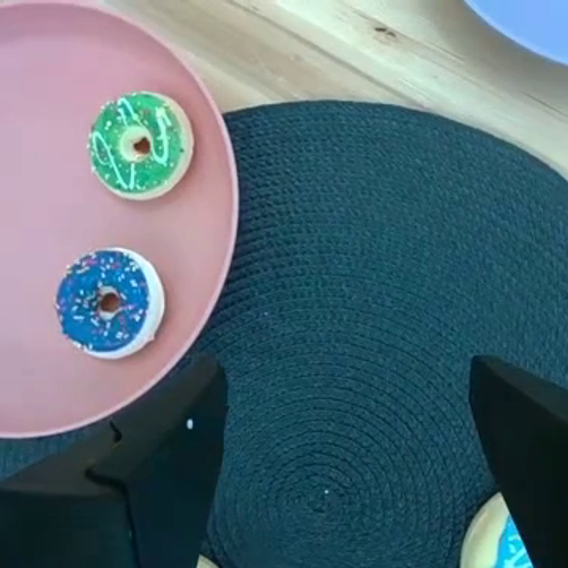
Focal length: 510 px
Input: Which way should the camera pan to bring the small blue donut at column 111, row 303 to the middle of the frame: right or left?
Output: left
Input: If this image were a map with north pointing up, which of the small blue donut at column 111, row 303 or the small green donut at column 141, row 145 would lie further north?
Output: the small green donut
